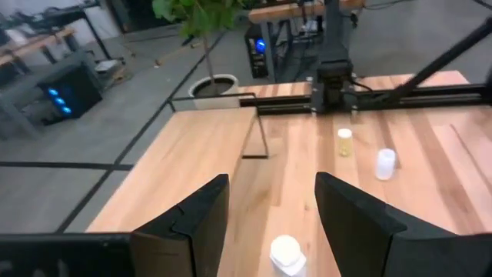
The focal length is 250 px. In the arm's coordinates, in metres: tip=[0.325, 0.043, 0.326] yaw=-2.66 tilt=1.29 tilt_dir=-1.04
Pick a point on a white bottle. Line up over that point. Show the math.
White bottle: at (287, 258)
Where the gripper would land: below the image
Gap right in the image ≈ -0.003 m
Gap up in the image ≈ 0.098 m
Image right, in the arm's axes = (cos(yaw), sin(yaw)) = (cos(-2.66), sin(-2.66)) = (-0.886, -0.463)
Image up, in the arm's axes = (-sin(yaw), cos(yaw)) = (0.463, -0.886)
Move = gap right * image right + gap up * image up = -0.003 * (-0.886, -0.463) + 0.098 * (0.463, -0.886) = (0.048, -0.085) m
New position = tip + move = (0.325, 0.043) + (0.048, -0.085) = (0.373, -0.042) m
Length of the move = sqrt(0.048^2 + (-0.085)^2) = 0.098 m
Lined up before moving (within 0.02 m)? 0.098 >= 0.02, so no
